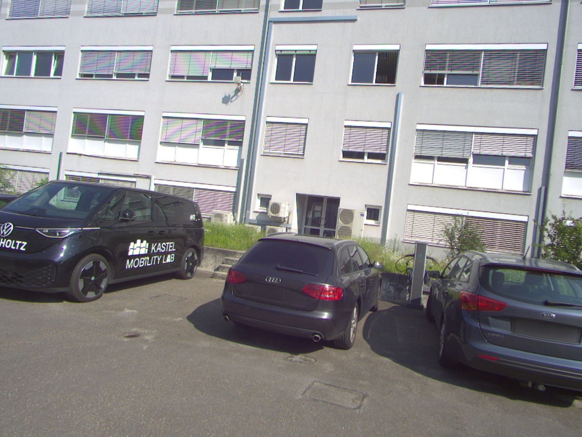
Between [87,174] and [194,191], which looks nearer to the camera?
[194,191]

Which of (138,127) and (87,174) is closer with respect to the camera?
(87,174)

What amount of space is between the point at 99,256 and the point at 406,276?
6504mm

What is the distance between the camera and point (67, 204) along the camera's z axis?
229 inches

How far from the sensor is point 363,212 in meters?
13.8

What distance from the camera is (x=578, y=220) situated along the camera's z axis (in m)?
12.2

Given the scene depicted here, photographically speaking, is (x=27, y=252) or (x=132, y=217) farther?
(x=132, y=217)

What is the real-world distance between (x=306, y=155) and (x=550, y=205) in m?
9.29

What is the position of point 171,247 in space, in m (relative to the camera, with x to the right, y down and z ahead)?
(-2.55, 0.60, 7.76)

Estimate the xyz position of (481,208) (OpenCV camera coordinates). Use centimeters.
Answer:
(710, -35, 1312)

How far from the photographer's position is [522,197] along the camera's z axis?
1277cm

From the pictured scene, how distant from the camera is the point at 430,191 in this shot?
13.7m

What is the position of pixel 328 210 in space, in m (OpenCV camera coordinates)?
(2.17, -0.45, 20.51)

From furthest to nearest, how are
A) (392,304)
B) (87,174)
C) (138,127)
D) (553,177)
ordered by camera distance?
(138,127), (87,174), (553,177), (392,304)

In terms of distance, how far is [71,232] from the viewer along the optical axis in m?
5.41

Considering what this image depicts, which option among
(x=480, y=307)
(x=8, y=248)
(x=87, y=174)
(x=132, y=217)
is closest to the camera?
(x=480, y=307)

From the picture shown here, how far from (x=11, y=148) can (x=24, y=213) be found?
1830cm

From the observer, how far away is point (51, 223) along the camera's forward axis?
213 inches

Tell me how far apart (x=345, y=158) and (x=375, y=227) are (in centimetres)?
505

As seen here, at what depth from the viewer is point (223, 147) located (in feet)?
53.9

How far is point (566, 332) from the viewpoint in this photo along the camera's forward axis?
3.51 m

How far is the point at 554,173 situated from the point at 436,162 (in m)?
4.02

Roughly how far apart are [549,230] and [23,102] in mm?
24771
